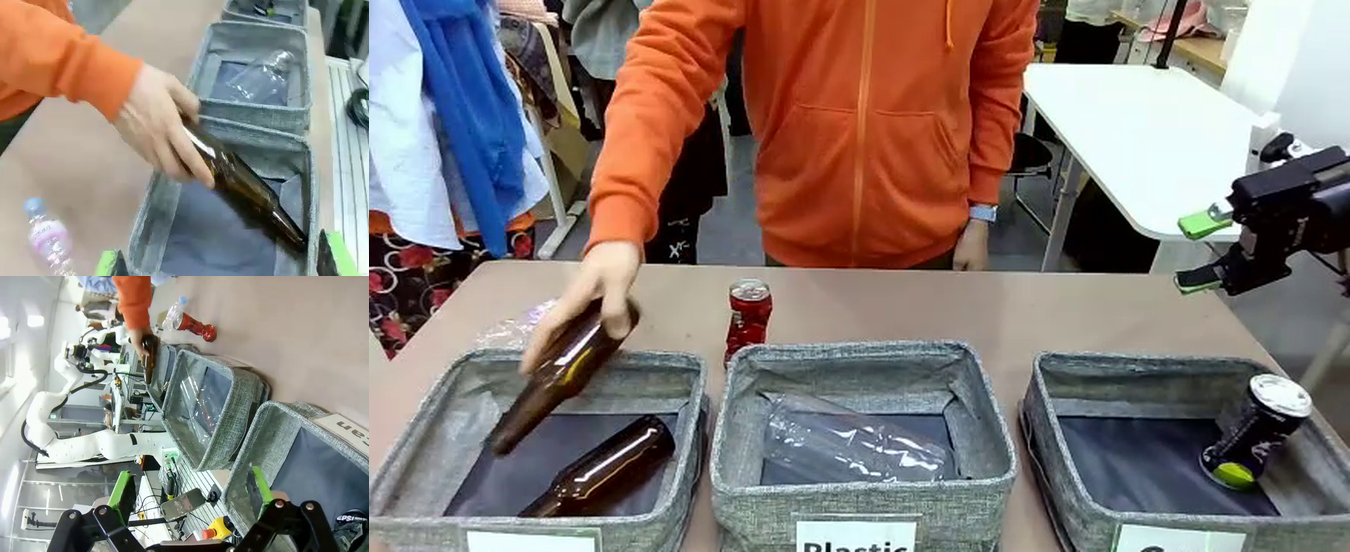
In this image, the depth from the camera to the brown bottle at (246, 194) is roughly 0.48 m.
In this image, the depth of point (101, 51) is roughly 0.37 m.
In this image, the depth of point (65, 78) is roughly 0.37 m.
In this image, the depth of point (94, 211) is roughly 0.53 m.
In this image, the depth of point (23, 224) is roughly 0.51 m.
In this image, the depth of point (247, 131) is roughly 0.56 m.
